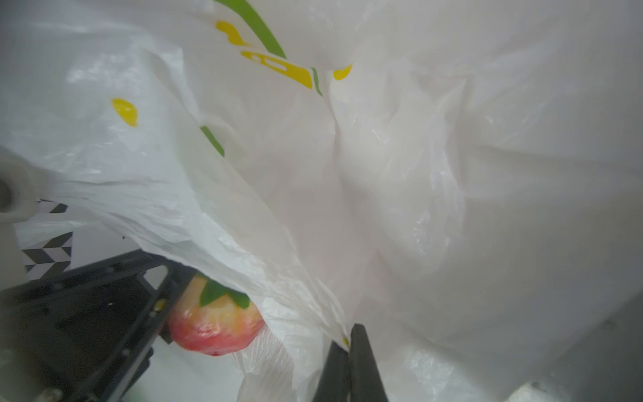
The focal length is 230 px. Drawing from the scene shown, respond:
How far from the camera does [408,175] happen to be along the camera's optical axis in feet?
0.473

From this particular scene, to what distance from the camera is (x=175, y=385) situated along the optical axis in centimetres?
22.5

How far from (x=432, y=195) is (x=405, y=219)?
0.022 m

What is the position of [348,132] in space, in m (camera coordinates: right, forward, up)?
(0.010, 0.158, 0.045)

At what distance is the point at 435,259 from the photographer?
0.473 feet

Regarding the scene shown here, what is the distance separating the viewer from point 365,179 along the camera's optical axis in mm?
156

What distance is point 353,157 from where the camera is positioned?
15.8 centimetres

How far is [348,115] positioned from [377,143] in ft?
0.089

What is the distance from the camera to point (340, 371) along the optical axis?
2.62 inches

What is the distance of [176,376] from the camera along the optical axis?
224 millimetres

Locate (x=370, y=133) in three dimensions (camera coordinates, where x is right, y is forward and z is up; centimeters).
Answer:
(2.4, 15.2, 4.3)

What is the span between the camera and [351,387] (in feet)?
0.212

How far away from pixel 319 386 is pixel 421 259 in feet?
0.354

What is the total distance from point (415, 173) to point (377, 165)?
0.025 metres

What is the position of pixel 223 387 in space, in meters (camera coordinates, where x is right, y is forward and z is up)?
(-0.096, 0.194, -0.150)

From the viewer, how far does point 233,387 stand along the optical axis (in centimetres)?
18.8

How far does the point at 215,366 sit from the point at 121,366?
0.119 meters
